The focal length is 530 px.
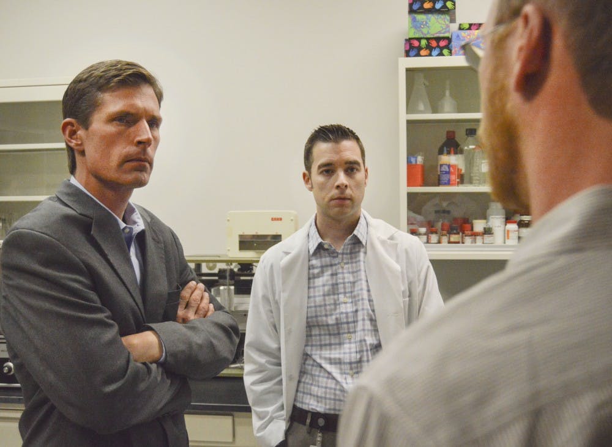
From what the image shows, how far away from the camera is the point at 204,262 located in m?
2.57

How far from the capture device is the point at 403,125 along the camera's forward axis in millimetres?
2646

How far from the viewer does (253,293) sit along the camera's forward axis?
206cm

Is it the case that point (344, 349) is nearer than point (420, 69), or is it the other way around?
point (344, 349)

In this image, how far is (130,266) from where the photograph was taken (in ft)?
4.22

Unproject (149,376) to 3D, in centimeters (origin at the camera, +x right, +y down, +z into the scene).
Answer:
(-37, 36, 123)

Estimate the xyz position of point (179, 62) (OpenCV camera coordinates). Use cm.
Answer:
(-76, -96, 315)

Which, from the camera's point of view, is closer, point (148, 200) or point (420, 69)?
point (420, 69)

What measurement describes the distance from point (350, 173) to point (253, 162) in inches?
46.0

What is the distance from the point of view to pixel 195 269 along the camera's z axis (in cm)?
284

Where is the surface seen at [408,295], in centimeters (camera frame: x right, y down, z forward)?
(38, 27, 195)

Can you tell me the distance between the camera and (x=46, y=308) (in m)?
1.13

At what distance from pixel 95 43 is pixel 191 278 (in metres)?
2.25

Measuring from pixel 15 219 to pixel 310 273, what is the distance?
2045mm

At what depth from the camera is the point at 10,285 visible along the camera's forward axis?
1.16 m

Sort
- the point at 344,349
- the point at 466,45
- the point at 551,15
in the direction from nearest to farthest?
the point at 551,15 < the point at 466,45 < the point at 344,349

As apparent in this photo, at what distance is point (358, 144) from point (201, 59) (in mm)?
1462

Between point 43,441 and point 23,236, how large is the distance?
1.49 feet

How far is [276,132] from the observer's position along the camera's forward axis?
3.11m

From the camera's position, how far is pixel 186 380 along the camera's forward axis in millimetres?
1370

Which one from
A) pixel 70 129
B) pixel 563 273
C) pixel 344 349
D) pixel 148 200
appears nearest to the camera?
pixel 563 273

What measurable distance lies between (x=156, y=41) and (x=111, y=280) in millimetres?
2343

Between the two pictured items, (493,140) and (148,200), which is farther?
(148,200)
